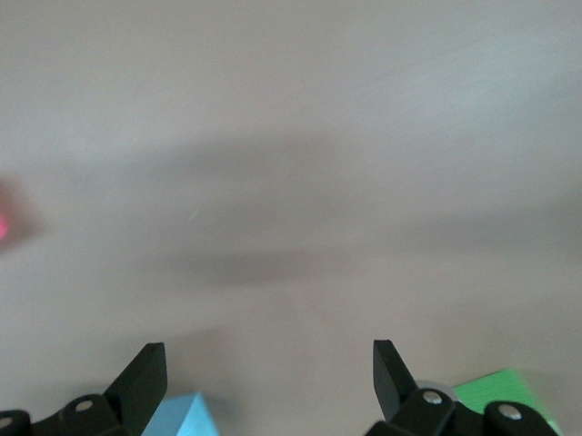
The TCP, moving up or down in the tool frame to center on the light blue block @ (x=181, y=416), needs to go one hundred fifty millimetres down.
Seen from the gripper's frame, the fingertips reach the green block @ (x=499, y=387) by moving one hundred ninety-three millimetres to the right, one hundred four millimetres down and one hundred twenty-nine millimetres forward.
Compared with the jaws, the light blue block @ (x=181, y=416) is off to the left.
The forward distance from the fingertips along the tool axis to the light blue block @ (x=181, y=416) is one hundred fifty-eight millimetres.
